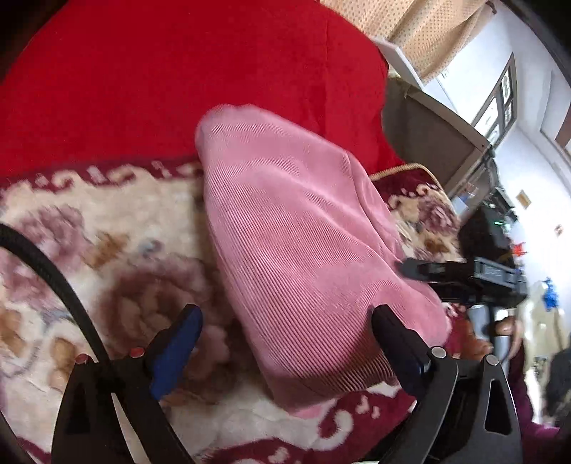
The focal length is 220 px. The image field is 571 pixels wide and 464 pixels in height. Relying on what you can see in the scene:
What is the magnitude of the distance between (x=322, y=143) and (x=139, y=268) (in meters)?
0.224

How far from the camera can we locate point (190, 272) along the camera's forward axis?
182 millimetres

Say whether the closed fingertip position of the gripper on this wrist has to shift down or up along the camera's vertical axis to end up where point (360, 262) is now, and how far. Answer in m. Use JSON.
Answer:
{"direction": "up", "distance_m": 0.024}

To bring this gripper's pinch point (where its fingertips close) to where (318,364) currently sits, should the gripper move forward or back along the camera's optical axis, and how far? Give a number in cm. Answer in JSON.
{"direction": "back", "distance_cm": 3.8}

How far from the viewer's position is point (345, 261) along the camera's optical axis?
0.134m

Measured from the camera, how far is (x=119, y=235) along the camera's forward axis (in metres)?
0.178

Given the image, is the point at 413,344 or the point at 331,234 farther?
the point at 331,234

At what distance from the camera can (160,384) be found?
0.060 metres

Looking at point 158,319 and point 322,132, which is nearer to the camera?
point 158,319

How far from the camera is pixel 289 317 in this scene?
10.5 cm

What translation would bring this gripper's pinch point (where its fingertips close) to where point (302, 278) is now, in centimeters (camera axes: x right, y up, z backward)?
(1.0, 1.7, 1.2)

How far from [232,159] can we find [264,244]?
0.324 ft

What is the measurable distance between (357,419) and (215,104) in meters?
0.499

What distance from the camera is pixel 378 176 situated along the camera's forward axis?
22.48 inches

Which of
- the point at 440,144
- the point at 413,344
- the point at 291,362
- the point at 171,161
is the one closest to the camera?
the point at 413,344

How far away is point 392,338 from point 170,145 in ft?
1.300

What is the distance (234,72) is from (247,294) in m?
0.419

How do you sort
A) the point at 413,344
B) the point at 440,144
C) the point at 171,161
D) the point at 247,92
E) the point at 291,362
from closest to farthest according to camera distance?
the point at 413,344 < the point at 291,362 < the point at 171,161 < the point at 247,92 < the point at 440,144

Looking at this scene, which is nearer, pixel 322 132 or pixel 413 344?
pixel 413 344

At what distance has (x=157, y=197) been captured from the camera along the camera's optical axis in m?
0.223

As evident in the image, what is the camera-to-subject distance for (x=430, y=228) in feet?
1.593

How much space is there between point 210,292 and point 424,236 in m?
0.531

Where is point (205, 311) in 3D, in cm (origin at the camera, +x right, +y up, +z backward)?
(-6.6, -5.4, -16.7)

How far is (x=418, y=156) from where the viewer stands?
0.753 m

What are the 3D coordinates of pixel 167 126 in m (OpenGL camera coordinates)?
(-0.202, 0.205, -0.296)

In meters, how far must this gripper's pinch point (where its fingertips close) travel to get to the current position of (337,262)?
0.041

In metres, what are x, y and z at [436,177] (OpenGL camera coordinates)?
(0.617, 0.277, -0.704)
